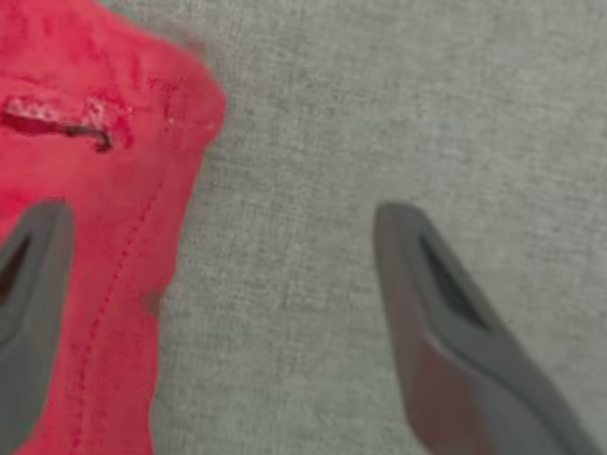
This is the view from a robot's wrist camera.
Work out how far the point at (443, 274) is from the camera's viewpoint. 97 mm
what is distance of the point at (27, 170) to the camera 139 mm
What's the distance to the point at (482, 213) from the camera position? 177 mm
Give the depth of the point at (256, 191) relative to the camera. 163 mm
Is the point at (281, 48) nearer to the camera than the point at (444, 371), or the other way round? The point at (444, 371)
Estimate the camera's range to the point at (295, 53). 165 mm
Measure the point at (482, 213) to the point at (281, 48), straight line. 58 mm
